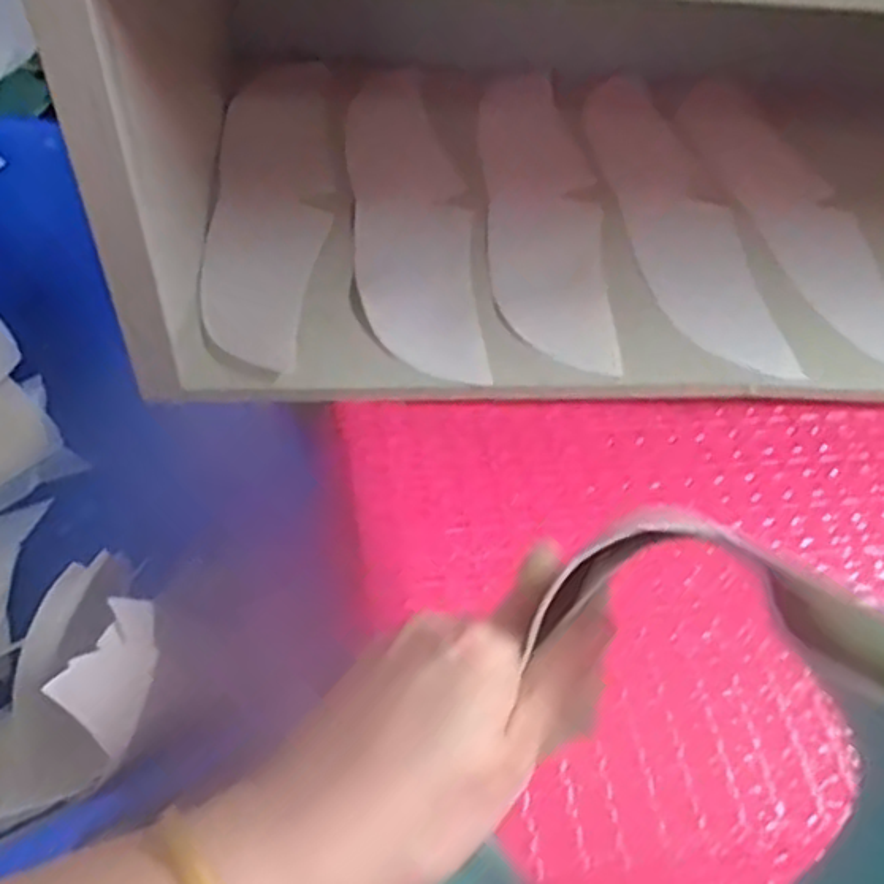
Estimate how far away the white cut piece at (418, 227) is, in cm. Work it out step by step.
Endpoints: (392, 70), (429, 375)
Physical span ≈ 17.5 cm
Span in the image = sqrt((429 - 392)^2 + (375 - 70)^2) = 307 px
Focal length ≈ 940 px
Distance = focal length * physical span / span in the image = 940 * 17.5 / 307 = 53.6 cm
